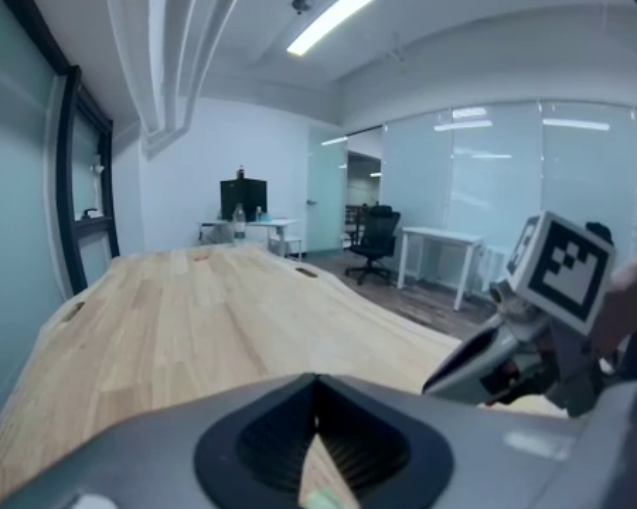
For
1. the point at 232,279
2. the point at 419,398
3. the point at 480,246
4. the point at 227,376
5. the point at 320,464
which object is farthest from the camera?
the point at 480,246

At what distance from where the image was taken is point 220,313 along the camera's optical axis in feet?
1.35

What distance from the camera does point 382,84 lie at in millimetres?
3098

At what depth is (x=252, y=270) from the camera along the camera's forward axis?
0.72 metres

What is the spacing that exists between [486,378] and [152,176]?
3.44m

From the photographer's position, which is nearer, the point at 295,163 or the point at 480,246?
the point at 480,246

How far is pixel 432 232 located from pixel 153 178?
3.65 m

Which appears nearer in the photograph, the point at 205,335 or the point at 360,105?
the point at 205,335

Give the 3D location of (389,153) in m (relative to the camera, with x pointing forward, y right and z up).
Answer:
(3.312, 1.178, 1.689)

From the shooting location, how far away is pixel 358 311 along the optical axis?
452 millimetres

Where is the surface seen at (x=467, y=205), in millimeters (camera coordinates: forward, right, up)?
(2443, 1930, 660)

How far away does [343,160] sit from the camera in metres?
4.20

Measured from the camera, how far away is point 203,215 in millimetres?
2858

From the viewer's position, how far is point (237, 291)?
0.53 metres

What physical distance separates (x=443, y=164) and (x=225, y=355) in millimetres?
3316

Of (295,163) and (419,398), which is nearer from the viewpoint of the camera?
(419,398)

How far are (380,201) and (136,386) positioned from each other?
3.82m

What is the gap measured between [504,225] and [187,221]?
4118 millimetres

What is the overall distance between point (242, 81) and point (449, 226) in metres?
3.77

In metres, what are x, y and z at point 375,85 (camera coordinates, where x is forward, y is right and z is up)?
(3.215, 1.008, 3.004)

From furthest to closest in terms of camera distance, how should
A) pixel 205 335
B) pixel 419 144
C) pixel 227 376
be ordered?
pixel 419 144, pixel 205 335, pixel 227 376

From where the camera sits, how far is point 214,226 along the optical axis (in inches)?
108.15

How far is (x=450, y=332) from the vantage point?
168.1 centimetres
